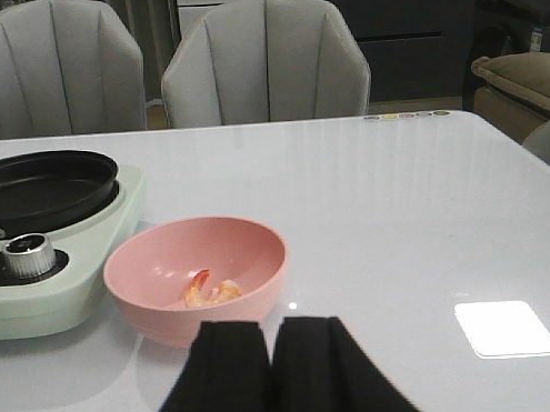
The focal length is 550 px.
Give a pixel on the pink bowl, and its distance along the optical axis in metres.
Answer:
(145, 271), 0.425 metres

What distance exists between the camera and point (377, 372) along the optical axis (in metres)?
0.09

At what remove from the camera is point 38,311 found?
36.3 cm

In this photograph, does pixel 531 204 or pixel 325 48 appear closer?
pixel 531 204

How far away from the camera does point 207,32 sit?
4.250 ft

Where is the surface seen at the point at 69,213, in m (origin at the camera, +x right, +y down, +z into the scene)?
(-0.169, 0.006, 0.447)

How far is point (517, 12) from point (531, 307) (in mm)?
1686

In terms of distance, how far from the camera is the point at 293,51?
1.30m

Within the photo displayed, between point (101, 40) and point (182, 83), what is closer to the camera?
point (182, 83)

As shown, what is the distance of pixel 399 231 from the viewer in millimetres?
541

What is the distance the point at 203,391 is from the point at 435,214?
20.25 inches

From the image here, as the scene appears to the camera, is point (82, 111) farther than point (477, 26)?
No

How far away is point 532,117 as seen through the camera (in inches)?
53.85

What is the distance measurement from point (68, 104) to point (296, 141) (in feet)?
3.84

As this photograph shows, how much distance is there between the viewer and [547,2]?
5.442 ft

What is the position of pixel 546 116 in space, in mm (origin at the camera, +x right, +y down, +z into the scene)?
(636, -211, 1319)

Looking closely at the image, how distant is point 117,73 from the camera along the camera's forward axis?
1.66m

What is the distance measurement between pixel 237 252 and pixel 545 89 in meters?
1.17
